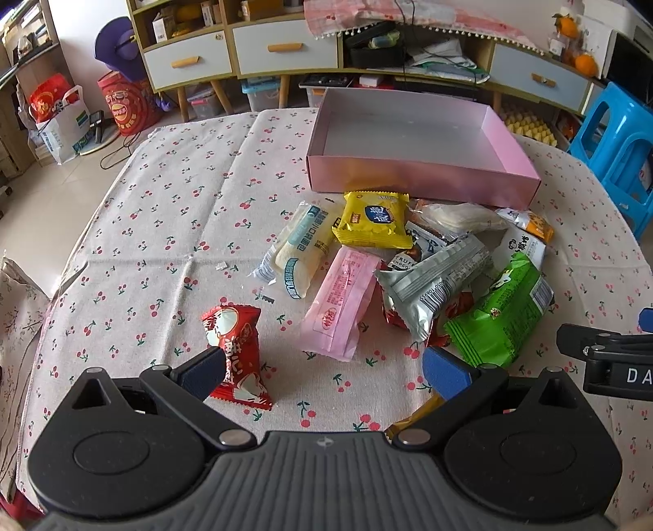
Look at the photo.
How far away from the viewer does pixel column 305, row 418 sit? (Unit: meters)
about 0.193 meters

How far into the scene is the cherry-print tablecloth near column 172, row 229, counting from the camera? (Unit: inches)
about 11.8 inches

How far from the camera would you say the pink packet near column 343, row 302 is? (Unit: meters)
about 0.213 meters

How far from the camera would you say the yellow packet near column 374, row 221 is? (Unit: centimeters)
about 24.2 centimeters

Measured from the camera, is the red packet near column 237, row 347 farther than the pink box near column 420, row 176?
no

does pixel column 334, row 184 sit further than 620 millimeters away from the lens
no

